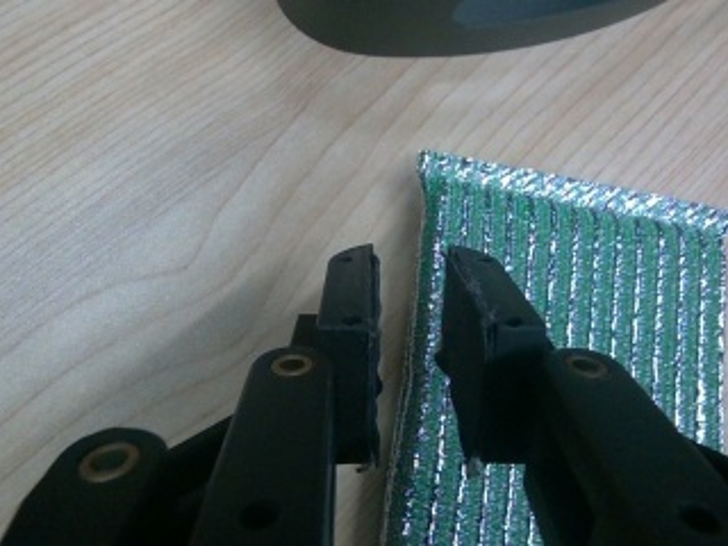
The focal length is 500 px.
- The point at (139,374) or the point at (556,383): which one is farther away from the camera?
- The point at (139,374)
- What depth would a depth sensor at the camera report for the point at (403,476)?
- ~4.9 inches
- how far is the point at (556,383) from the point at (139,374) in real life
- ~4.1 inches
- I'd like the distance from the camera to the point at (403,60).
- ~6.0 inches
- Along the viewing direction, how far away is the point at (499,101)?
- ~6.1 inches
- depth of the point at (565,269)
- ~5.4 inches
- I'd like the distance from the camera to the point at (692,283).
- ~5.5 inches
